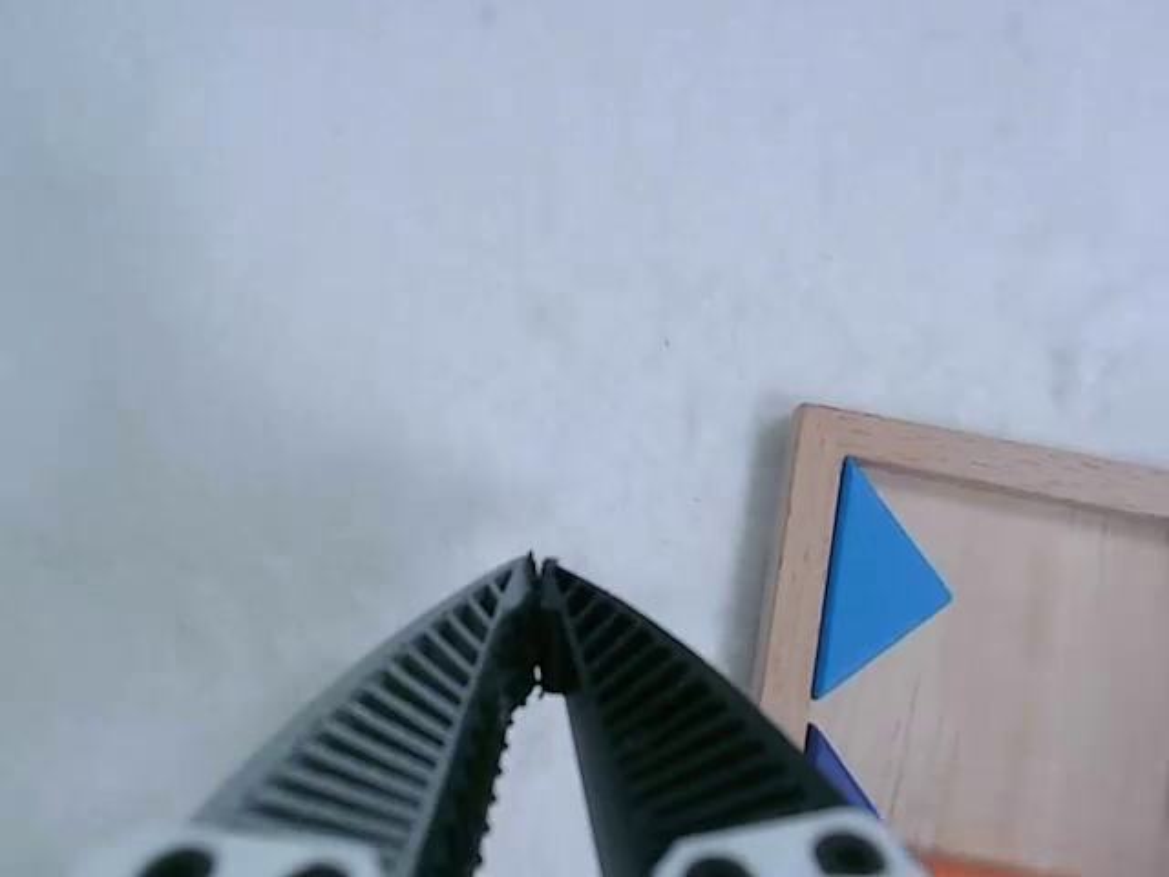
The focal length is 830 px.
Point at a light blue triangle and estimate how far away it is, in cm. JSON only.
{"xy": [875, 581], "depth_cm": 15.3}
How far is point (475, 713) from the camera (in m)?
0.099
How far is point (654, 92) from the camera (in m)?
0.170
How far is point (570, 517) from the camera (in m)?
0.159
